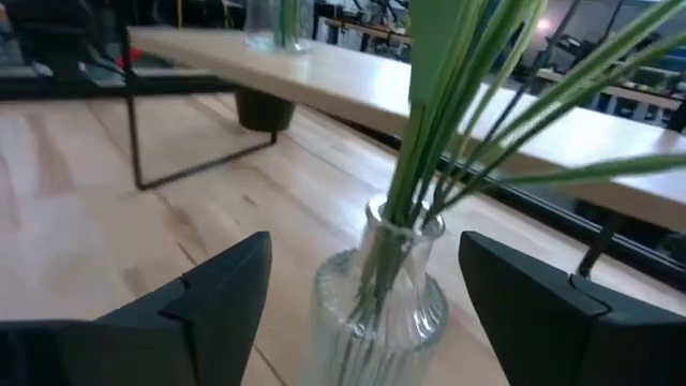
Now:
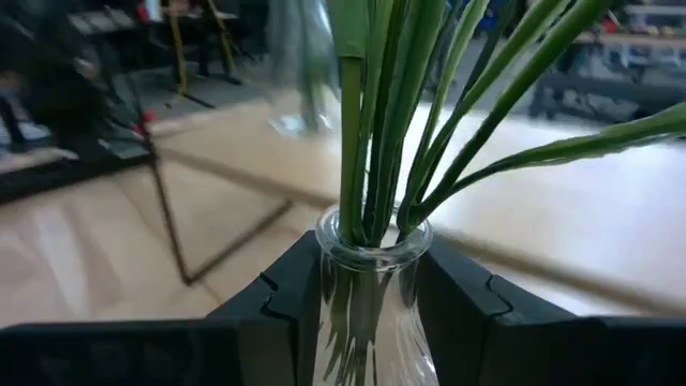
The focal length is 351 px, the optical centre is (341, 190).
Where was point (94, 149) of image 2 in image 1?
[72, 70]
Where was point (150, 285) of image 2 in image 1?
[103, 186]
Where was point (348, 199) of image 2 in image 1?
moved
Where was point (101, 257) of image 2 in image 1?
[59, 158]
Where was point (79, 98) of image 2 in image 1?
[65, 15]
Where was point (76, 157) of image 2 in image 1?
[51, 73]
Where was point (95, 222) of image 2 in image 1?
[60, 132]
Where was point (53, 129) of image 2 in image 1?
[32, 42]
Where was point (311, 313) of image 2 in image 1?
on the gripper
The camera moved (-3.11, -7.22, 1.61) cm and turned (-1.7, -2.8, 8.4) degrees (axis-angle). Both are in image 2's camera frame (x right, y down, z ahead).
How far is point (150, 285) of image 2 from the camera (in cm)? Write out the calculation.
Match in image 1: (103, 186)
Lens distortion: small
Corrected for the turn = (103, 186) rotated by (1.7, 2.8, -8.4) degrees = (128, 208)
Shift in y = 208 - 285 = -77 px
Pixels from centre = 208 - 190 = 18 px
Depth = (focal length × move down - pixels from centre × move ahead) / shift = (351 × (-7.22) - 18 × 1.61) / (-77) = (-2534.22 - 28.98) / (-77) = -2563.2 / (-77) = 33.3 cm
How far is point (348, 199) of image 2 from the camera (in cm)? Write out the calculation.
Match in image 1: it moved, so can't triangulate
Depth ≈ 9.0 cm
